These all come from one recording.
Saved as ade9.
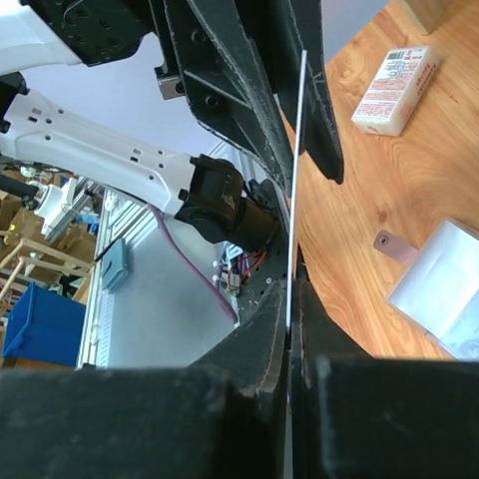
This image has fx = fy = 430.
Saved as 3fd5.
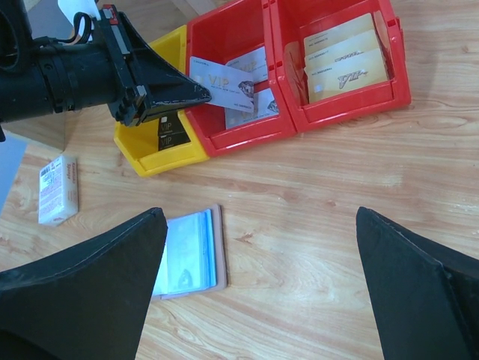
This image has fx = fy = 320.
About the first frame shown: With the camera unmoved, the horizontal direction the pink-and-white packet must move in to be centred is left.
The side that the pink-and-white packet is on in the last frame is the left.
